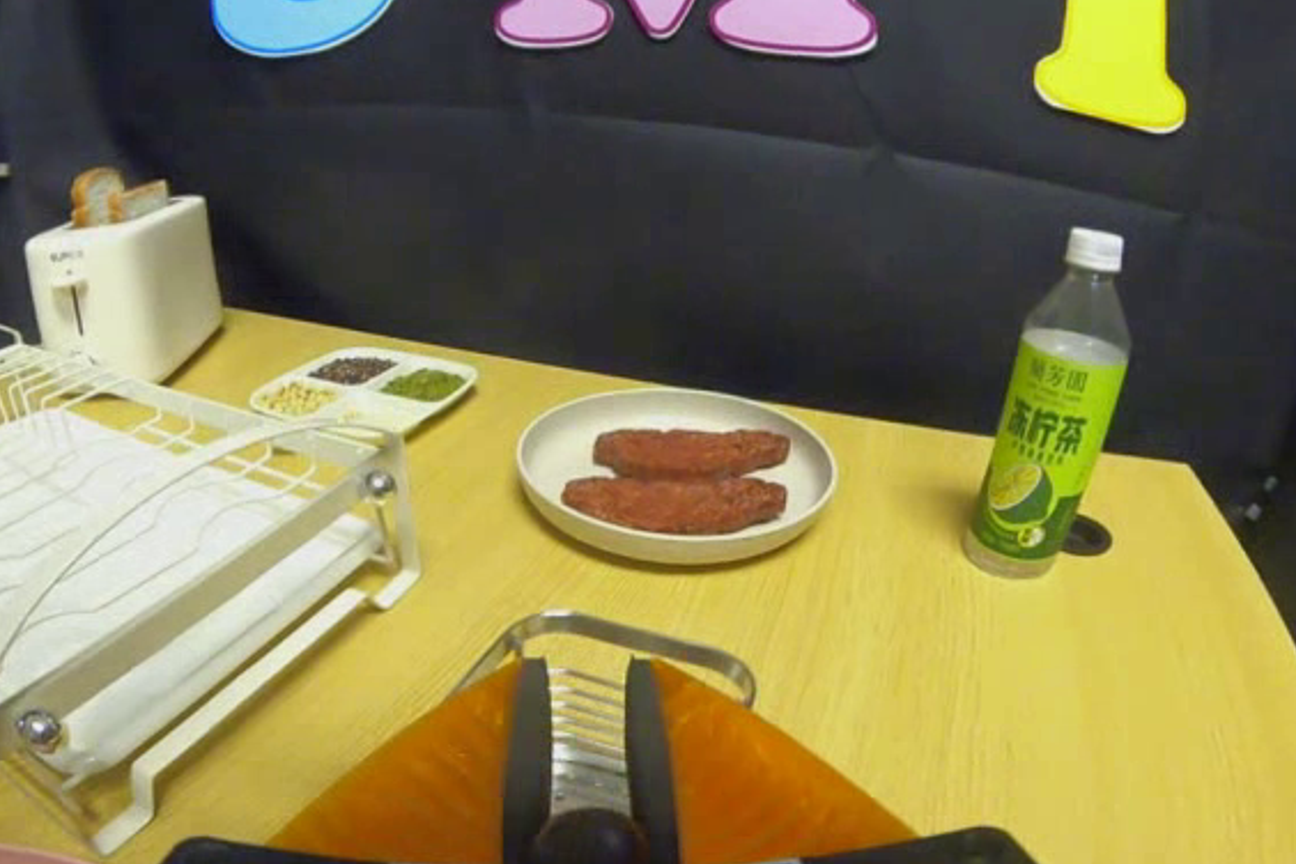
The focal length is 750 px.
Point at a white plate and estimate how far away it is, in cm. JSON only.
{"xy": [633, 410], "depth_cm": 51.9}
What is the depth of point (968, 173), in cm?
55.2
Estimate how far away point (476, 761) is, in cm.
10.1
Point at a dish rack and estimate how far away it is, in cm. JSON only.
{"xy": [224, 529], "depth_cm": 37.5}
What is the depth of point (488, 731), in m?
0.110
